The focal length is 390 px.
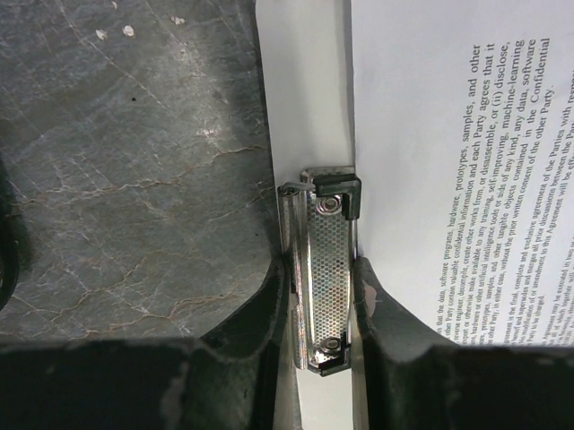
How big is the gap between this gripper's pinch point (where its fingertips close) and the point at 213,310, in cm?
5.1

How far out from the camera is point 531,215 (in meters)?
0.141

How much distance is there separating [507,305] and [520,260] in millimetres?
27

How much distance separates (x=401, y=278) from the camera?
15.7cm

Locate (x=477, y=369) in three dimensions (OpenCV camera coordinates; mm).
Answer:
(16, 13, 30)

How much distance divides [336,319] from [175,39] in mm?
119

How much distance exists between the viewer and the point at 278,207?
0.136m

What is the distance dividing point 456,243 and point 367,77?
7.6 cm

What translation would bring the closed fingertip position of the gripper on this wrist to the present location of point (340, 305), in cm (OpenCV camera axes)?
(0.8, 1.9, 1.2)

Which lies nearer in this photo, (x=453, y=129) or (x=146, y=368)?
(x=146, y=368)

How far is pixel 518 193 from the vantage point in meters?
0.136

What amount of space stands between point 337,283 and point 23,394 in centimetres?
12.7

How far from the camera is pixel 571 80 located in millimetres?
114

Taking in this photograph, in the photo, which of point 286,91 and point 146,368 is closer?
point 146,368

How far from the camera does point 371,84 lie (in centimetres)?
11.5

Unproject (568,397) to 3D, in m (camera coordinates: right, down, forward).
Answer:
(0.022, 0.015, 0.028)

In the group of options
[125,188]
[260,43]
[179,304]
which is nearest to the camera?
[260,43]

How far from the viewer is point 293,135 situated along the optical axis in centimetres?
12.4

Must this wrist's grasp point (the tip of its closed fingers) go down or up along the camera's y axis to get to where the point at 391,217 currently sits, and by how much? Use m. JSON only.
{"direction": "up", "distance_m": 0.018}

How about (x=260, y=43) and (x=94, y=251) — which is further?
(x=94, y=251)

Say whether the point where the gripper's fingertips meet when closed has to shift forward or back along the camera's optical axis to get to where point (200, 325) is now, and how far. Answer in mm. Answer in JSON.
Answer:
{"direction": "forward", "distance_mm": 20}

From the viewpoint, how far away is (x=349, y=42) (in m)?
0.110

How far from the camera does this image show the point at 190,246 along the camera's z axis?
0.147 m

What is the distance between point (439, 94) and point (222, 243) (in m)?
0.091

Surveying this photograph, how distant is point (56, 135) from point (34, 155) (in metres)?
0.010

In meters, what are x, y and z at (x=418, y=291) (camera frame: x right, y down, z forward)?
(0.056, 0.033, 0.161)

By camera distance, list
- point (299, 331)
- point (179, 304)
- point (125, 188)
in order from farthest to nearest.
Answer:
1. point (179, 304)
2. point (125, 188)
3. point (299, 331)
